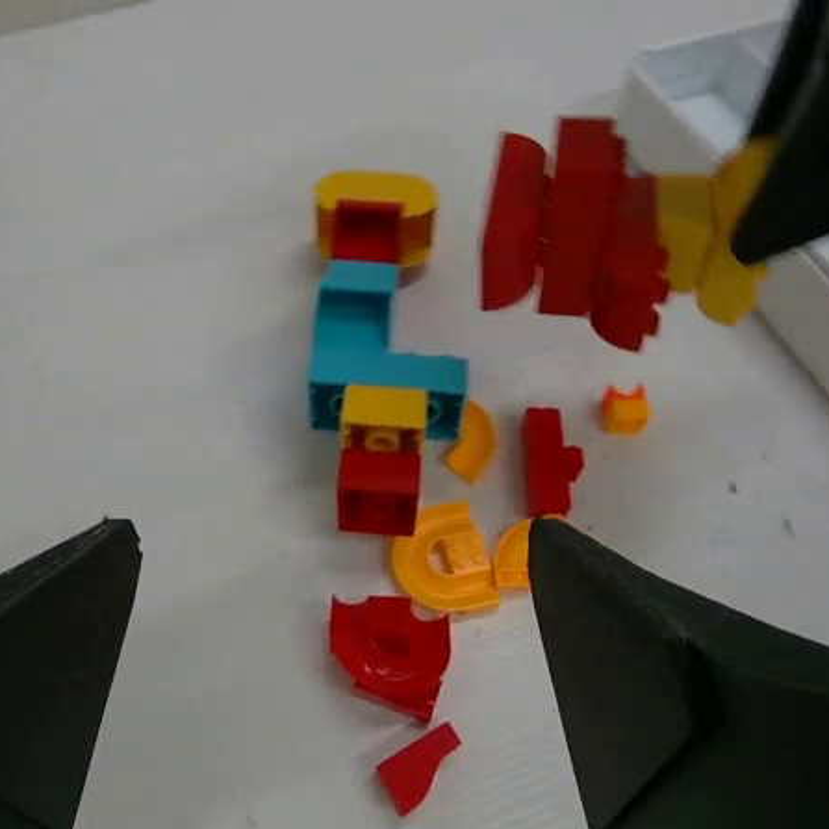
how much further forward from the fingertips to the teal L-shaped brick

roughly 13.0 cm

Report fingertip-to-small red wedge range.

roughly 15.1 cm

For alignment with the teal L-shaped brick, what lateral step should the arm take?

right 0.8 cm

